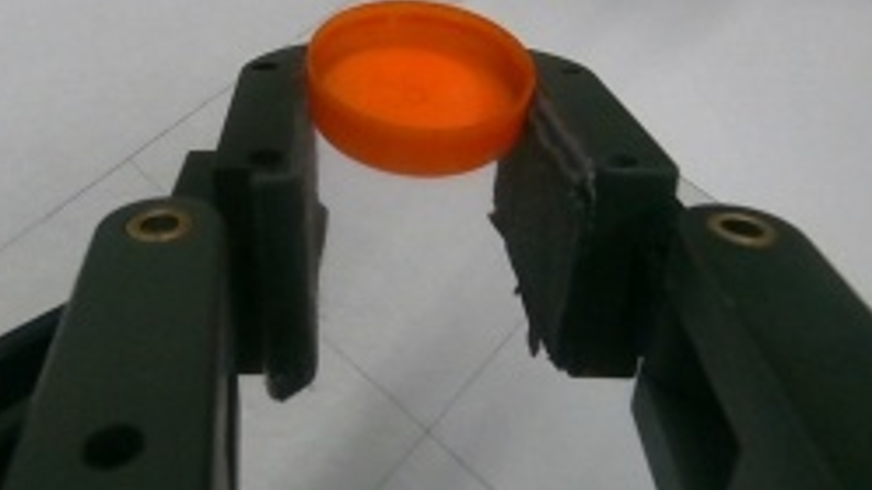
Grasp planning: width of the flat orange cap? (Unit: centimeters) 3.1 centimetres
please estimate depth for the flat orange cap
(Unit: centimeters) 11.2 centimetres
